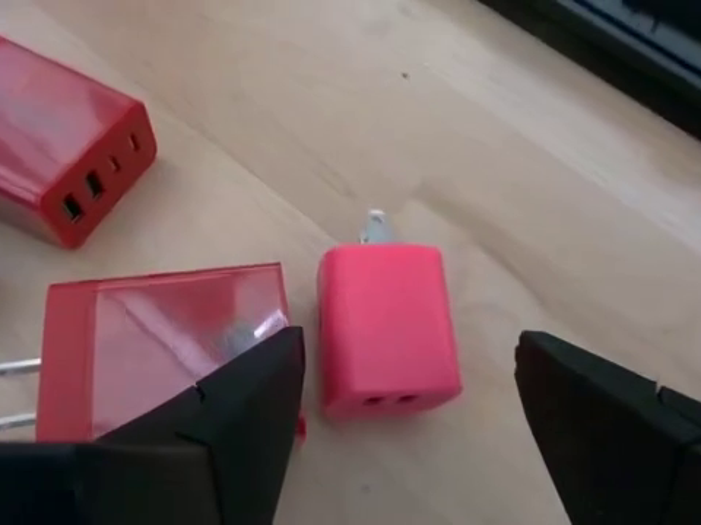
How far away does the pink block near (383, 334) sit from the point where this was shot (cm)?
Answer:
11.0 centimeters
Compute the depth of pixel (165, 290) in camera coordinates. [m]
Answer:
0.112 meters
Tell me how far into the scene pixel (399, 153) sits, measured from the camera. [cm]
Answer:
17.3 centimeters
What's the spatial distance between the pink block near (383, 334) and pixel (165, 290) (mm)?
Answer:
52 millimeters
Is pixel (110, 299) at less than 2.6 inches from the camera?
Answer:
No
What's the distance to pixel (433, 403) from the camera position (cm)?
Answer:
11.6 centimeters
